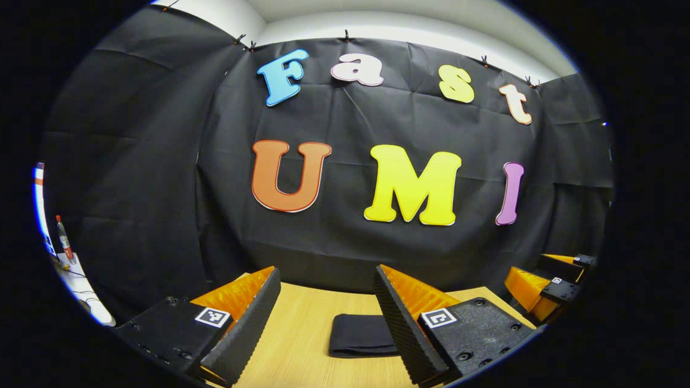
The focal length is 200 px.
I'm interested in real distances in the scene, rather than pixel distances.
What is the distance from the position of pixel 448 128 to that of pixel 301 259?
81.1 centimetres

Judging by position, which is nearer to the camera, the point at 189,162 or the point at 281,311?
the point at 281,311

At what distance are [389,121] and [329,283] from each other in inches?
28.94

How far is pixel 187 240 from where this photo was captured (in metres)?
0.641

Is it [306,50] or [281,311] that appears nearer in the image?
[281,311]

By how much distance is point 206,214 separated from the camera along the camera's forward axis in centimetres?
69.6

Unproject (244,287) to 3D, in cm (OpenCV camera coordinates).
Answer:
(-6.6, 7.2, 10.3)

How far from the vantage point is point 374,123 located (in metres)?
0.673

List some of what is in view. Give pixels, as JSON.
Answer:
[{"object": "wooden table", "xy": [302, 345]}, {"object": "dark jeans", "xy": [360, 342]}, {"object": "bottle", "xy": [64, 239]}]

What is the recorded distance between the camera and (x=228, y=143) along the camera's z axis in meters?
0.693

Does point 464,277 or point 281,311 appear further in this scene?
point 464,277

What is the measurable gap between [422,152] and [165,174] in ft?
3.361

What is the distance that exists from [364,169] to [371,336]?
637mm

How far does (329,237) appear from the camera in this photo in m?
0.686

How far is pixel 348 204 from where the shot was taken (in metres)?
0.680

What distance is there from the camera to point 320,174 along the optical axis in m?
0.696

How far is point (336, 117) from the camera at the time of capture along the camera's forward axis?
2.292 ft

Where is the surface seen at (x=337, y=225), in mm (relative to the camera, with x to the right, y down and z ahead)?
(-27, 127, 682)
